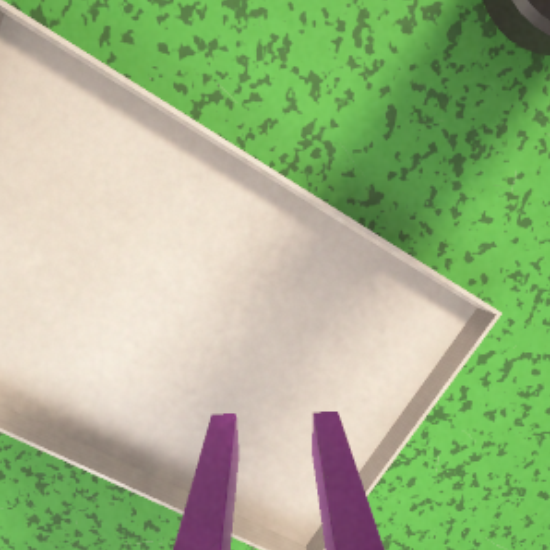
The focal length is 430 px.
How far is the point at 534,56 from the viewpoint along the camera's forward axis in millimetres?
235

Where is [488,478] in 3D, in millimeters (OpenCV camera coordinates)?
(136, 132, 261)

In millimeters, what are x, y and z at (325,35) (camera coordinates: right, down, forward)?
(23, -109, 227)

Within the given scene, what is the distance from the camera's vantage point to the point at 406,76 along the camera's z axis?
0.232 metres

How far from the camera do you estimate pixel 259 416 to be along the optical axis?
24.3cm

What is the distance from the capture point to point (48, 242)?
225 mm

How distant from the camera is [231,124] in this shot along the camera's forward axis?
0.750 feet

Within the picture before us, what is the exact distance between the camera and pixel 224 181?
0.748ft

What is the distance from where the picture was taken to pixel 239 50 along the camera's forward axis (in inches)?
8.87

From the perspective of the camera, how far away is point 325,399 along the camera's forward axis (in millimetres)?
245

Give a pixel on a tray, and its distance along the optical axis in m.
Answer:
[148,288], 0.231 m
